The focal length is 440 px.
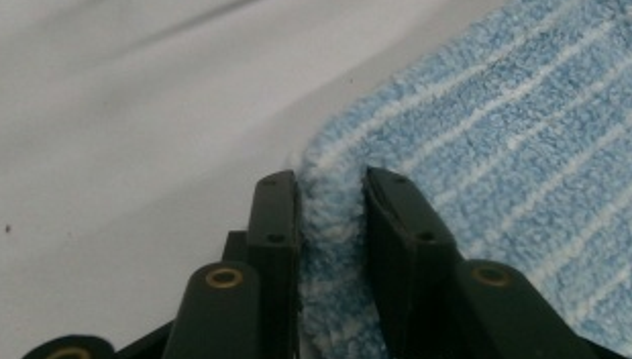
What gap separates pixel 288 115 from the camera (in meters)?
0.13

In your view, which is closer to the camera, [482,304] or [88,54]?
[482,304]

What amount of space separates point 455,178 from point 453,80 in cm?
2.5

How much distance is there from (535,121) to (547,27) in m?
0.03

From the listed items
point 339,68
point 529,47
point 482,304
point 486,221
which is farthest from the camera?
point 339,68

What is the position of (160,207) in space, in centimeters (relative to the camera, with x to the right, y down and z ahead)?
(-4.0, 0.7, 10.9)

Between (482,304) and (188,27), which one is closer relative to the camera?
(482,304)

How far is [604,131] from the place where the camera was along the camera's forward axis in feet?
0.38

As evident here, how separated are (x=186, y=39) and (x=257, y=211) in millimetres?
76

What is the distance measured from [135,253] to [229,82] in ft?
0.18

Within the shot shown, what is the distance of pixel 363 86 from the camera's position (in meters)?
0.14

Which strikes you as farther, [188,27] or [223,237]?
[188,27]

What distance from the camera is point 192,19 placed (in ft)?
0.44

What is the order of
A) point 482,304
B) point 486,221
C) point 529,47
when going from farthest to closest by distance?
point 529,47, point 486,221, point 482,304

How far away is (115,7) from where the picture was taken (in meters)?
0.13

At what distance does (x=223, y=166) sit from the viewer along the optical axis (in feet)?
0.39

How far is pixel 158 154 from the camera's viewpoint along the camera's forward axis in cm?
11.5

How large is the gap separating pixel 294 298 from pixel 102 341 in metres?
0.03

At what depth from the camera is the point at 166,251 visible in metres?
0.10

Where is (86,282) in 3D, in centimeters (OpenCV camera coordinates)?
(-5.3, 2.4, 9.8)

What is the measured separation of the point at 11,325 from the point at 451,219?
9.9 centimetres

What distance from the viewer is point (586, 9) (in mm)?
129

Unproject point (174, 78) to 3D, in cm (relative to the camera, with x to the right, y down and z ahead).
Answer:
(-4.1, -2.9, 12.5)
